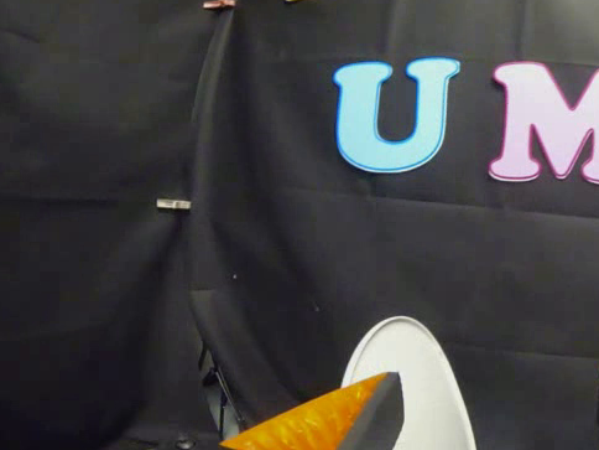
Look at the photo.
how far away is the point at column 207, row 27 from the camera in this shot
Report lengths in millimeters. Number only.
1239
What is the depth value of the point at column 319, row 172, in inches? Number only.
43.8
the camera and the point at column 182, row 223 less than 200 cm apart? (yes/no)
Yes.
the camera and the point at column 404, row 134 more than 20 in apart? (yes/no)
Yes.
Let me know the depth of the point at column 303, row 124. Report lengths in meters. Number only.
1.131
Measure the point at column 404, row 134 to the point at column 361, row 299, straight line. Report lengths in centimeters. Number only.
52.1
